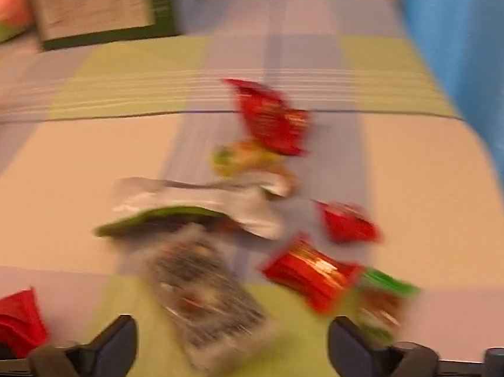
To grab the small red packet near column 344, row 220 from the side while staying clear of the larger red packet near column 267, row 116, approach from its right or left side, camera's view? Right
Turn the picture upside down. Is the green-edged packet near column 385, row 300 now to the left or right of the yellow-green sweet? Left
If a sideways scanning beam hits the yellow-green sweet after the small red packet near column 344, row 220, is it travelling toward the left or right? Left
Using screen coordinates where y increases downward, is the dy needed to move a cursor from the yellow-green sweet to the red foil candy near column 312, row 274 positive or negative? Positive
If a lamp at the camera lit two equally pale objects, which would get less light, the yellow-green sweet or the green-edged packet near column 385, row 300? The yellow-green sweet
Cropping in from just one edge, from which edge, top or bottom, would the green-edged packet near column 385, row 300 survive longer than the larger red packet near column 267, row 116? Top
